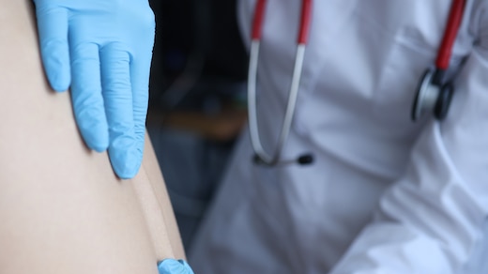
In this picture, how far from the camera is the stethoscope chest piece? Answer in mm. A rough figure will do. 843mm
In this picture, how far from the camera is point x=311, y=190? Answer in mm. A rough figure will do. 962mm
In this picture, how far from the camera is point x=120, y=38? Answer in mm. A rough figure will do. 688mm
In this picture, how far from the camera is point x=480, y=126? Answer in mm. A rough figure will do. 833mm
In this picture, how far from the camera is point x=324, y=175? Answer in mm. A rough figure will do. 958mm
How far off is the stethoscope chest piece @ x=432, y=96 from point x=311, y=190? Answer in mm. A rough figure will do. 168mm
